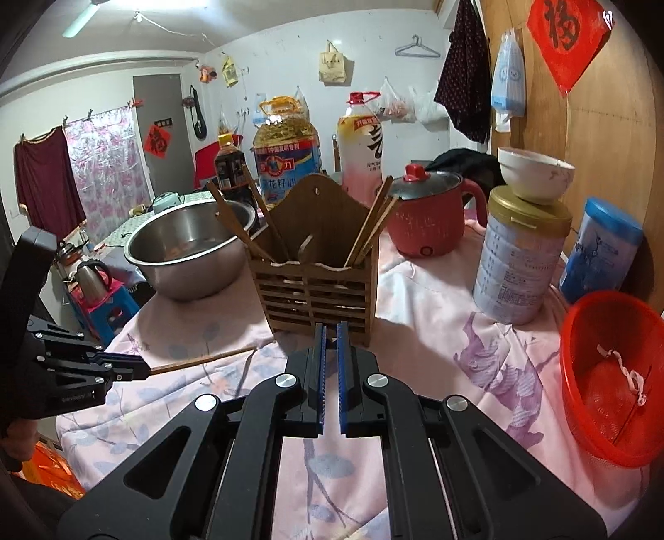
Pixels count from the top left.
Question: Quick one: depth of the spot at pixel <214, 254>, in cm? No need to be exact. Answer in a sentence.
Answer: Relative to the camera, the spot at pixel <214, 254> sits at a depth of 37 cm.

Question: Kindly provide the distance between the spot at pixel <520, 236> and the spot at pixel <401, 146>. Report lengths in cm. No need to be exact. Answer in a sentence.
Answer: The distance from the spot at pixel <520, 236> to the spot at pixel <401, 146> is 235 cm.

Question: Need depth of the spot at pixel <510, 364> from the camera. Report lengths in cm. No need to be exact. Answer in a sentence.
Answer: The camera's distance to the spot at pixel <510, 364> comes out to 25 cm.

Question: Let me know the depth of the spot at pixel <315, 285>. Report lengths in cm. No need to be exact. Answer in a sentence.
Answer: The depth at the spot at pixel <315, 285> is 28 cm.

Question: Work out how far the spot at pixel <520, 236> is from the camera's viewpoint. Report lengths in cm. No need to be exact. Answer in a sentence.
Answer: The spot at pixel <520, 236> has a depth from the camera of 25 cm.

